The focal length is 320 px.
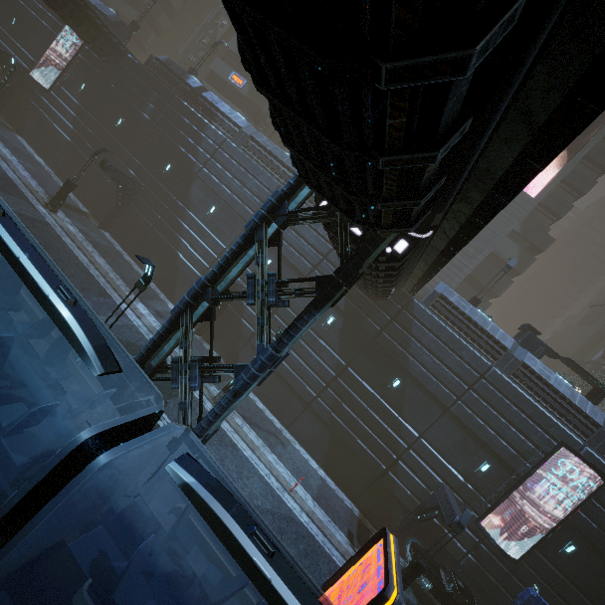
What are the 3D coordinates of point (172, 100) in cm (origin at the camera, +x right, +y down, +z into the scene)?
(-1043, -1623, 2554)

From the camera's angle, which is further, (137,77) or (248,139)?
(137,77)

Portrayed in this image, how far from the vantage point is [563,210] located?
3117 cm

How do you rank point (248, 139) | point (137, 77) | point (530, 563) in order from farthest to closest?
point (137, 77) > point (248, 139) > point (530, 563)

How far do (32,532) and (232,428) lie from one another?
12.8 metres

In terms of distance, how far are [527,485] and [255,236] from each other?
20723 millimetres

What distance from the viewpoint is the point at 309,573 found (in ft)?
41.1

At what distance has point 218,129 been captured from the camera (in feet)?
81.4

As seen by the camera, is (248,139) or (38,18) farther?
(38,18)

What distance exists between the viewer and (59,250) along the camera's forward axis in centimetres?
1809

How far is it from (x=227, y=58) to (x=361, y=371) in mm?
38270

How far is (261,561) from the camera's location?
454 centimetres

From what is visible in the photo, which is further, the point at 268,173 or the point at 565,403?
the point at 268,173

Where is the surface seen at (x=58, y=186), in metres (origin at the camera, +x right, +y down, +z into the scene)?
(-19.98, -9.46, 25.93)

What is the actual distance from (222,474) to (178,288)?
48.6ft

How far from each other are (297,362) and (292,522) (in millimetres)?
9174

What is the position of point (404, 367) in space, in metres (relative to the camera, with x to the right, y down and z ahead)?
(6.31, 4.05, 19.75)

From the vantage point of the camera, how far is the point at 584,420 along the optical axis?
17.8 meters

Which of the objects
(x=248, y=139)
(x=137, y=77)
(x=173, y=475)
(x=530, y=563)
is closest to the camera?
(x=173, y=475)

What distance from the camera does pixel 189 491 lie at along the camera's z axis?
4814 mm

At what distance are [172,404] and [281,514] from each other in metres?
6.91

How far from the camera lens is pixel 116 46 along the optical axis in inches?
1024

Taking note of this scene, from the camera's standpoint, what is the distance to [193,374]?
323 inches
